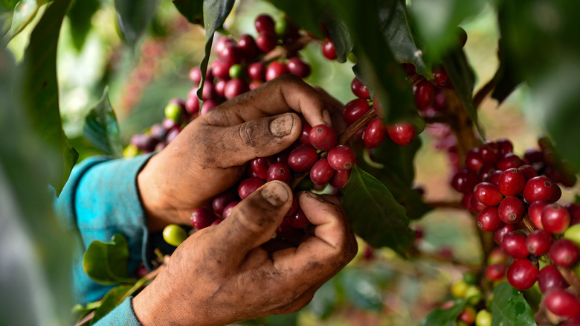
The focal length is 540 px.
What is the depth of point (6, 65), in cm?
30.8
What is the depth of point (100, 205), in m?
0.61
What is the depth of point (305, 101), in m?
0.46
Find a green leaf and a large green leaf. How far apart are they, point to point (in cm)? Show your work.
Green leaf: at (463, 83), depth ≈ 43.8 cm
Large green leaf: at (376, 213), depth ≈ 48.0 cm
Difference in the image plane ≈ 12.6 cm
Depth difference = 48.0 - 43.8 = 4.2 cm
Total distance = sqrt(difference in the image plane^2 + depth difference^2) = sqrt(12.6^2 + 4.2^2) = 13.3 cm
